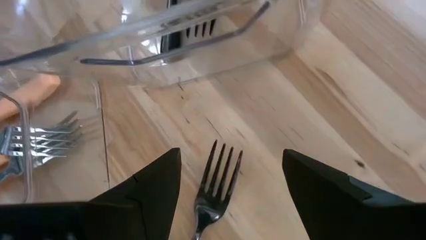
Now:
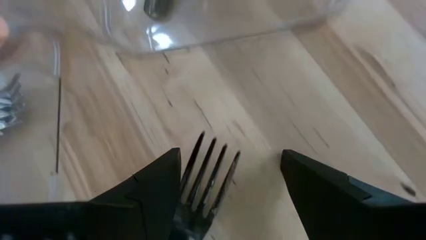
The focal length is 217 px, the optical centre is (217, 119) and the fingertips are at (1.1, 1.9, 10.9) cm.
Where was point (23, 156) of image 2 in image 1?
[82, 171]
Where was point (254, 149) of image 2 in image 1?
[253, 148]
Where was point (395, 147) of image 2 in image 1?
[348, 136]
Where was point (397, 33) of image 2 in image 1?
[341, 56]
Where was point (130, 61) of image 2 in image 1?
[154, 92]
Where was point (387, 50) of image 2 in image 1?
[336, 69]
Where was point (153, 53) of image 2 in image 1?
[171, 85]
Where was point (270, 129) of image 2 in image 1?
[262, 132]
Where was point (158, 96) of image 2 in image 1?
[178, 116]
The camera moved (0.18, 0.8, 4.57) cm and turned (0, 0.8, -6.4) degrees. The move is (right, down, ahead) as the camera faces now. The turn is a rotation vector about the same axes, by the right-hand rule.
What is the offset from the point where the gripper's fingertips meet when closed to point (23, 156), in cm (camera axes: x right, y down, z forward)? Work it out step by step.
Match in image 1: (82, 171)
Lens distortion: small
Without the rotation = (82, 171) rotated by (0, -0.8, 6.4) degrees = (73, 156)
Parallax in x = 73 - 23 = 50 px
Pixels from centre = 73 - 217 = -144 px
Depth = (focal length · move right - pixels from centre · move ahead) / parallax = (217 · 0.18 - (-144) · 4.57) / 50 = (39.06 - (-658.08)) / 50 = 697.14 / 50 = 13.9 cm
Right of the camera ≈ -12.6 cm
Down from the camera ≈ 2.4 cm
Offset = (right, down, depth) - fingertips = (-12.6, 2.4, 13.9) - (1.1, 1.9, 10.9) = (-13.7, 0.5, 3.0) cm
Would the fingertips close on that exact spot? no
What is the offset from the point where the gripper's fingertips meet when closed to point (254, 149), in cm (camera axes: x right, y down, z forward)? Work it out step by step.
Match in image 1: (253, 148)
Lens distortion: small
Without the rotation = (253, 148) rotated by (0, -0.8, 6.4) degrees = (246, 152)
Parallax in x = 246 - 254 = -8 px, too small to triangulate
Depth ≈ 11.4 cm
Right of the camera = (x - centre x) · depth / focal length = (254 - 217) · 11.4 / 217 = 1.9 cm
Down from the camera = (y - centre y) · depth / focal length = (149 - 119) · 11.4 / 217 = 1.6 cm
Offset = (right, down, depth) - fingertips = (1.9, 1.6, 11.4) - (1.1, 1.9, 10.9) = (0.8, -0.3, 0.5) cm
Would the fingertips close on that exact spot? maybe
